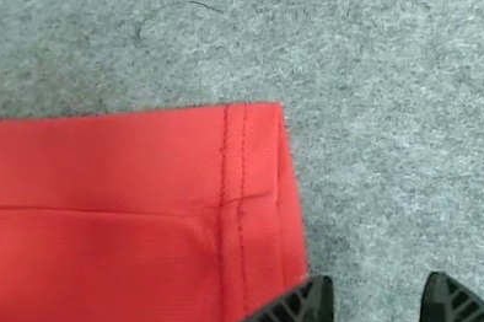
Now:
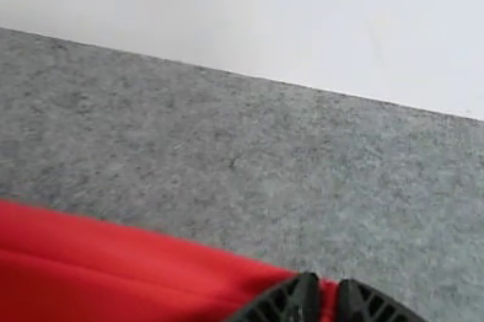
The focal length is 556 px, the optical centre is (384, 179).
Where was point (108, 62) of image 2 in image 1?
out of view
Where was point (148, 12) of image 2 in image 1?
out of view
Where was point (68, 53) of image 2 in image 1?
out of view
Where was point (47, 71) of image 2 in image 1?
out of view
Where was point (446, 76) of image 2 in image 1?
out of view
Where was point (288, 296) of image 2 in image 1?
on the gripper
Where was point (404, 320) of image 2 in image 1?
on the gripper
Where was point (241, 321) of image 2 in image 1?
on the gripper
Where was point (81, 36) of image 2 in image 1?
out of view
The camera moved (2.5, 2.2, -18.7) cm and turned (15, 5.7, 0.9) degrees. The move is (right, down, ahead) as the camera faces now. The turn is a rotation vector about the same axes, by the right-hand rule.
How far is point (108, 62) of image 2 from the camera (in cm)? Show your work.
In image 1: out of view, so can't triangulate
Estimated depth ~ 42.9 cm
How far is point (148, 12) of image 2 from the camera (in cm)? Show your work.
In image 1: out of view, so can't triangulate
Estimated depth ~ 43.8 cm
